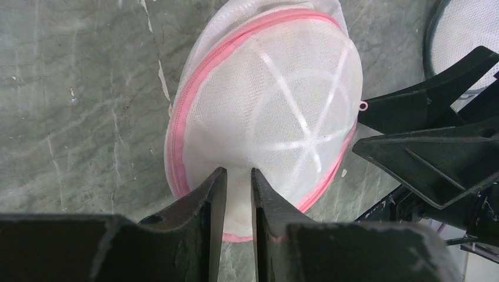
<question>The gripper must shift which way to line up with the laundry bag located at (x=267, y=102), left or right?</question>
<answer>right</answer>
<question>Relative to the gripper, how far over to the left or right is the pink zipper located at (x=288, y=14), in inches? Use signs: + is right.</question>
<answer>1.1</answer>
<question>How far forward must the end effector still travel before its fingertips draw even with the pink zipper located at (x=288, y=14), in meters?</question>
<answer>0.068</answer>
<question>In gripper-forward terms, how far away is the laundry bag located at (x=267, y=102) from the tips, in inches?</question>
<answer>1.1</answer>
